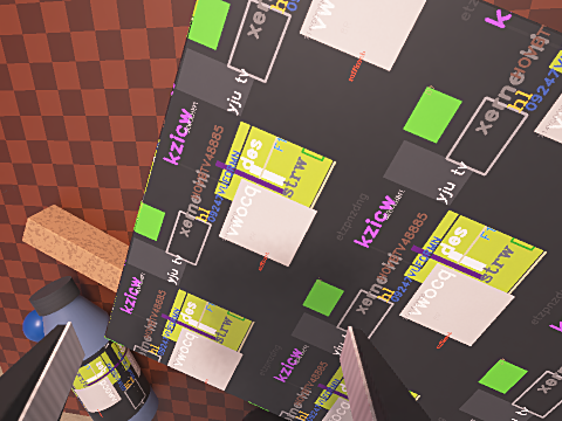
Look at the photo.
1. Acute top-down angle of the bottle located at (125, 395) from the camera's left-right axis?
Approximately 70 deg.
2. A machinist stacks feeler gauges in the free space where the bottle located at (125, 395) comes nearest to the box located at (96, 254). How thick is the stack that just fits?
Approximately 17 mm.
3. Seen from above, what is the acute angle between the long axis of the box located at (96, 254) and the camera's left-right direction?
Approximately 30 deg.
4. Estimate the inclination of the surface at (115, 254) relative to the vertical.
Approximately 0 deg.
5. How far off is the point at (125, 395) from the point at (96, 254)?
Approximately 113 mm.
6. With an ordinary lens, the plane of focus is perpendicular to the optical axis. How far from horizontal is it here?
Approximately 22 deg.
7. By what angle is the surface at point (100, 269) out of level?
Approximately 0 deg.
